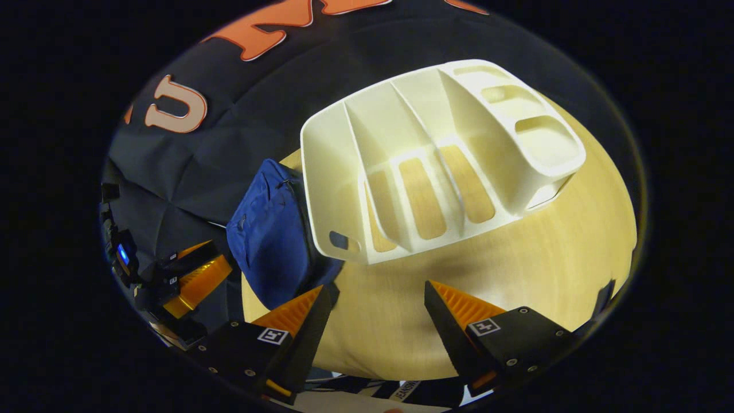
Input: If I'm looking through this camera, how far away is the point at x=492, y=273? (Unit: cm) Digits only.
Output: 22.7
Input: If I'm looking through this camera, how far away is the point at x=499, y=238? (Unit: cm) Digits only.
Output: 23.6
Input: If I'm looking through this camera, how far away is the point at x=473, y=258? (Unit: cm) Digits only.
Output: 24.7
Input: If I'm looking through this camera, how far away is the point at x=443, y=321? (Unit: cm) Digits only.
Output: 9.0
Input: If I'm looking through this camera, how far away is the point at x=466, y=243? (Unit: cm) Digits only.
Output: 25.7
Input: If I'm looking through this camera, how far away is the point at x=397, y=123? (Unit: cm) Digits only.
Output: 26.0
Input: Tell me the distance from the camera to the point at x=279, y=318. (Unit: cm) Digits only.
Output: 8.5
